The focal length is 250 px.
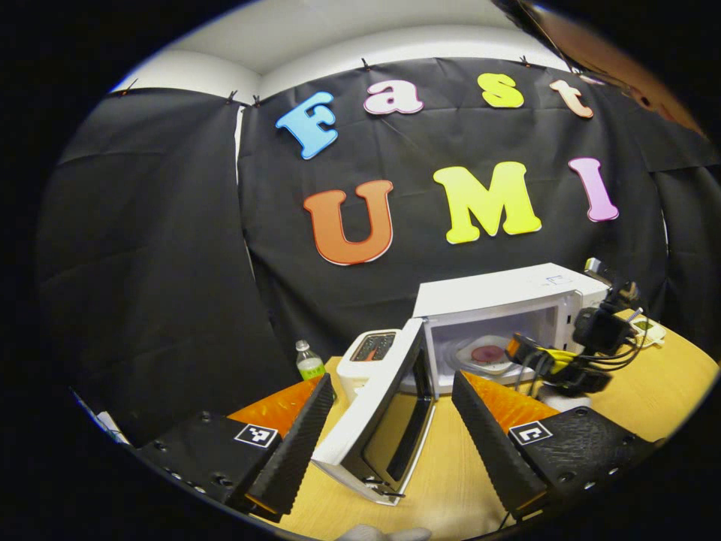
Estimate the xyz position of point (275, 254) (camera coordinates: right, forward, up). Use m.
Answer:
(-0.294, 0.787, 0.062)

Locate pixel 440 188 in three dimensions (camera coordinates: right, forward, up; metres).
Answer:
(0.249, 0.701, 0.304)

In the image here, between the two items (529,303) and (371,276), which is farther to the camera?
(371,276)

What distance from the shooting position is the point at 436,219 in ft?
2.35

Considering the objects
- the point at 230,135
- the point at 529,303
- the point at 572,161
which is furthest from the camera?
the point at 230,135

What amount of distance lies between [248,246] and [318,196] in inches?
12.31

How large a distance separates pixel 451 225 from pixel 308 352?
583 millimetres

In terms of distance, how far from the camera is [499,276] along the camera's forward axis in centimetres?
54.0

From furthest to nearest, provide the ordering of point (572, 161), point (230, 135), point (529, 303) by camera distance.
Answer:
point (230, 135) → point (572, 161) → point (529, 303)

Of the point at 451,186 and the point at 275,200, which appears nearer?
the point at 451,186

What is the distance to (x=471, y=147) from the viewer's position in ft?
2.15

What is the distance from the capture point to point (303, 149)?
29.81 inches

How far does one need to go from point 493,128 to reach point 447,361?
877 millimetres

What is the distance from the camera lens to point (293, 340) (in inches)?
32.93

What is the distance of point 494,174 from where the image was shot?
0.65 m

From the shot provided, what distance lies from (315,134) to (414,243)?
581mm

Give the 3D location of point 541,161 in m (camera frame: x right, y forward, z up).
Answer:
(0.620, 0.586, 0.455)

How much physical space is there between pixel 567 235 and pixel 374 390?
826 mm

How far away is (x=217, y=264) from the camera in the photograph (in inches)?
27.04

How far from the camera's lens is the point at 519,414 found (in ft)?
0.23

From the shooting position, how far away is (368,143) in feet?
2.37

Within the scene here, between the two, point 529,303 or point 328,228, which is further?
point 328,228

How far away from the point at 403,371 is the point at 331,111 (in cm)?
96.1
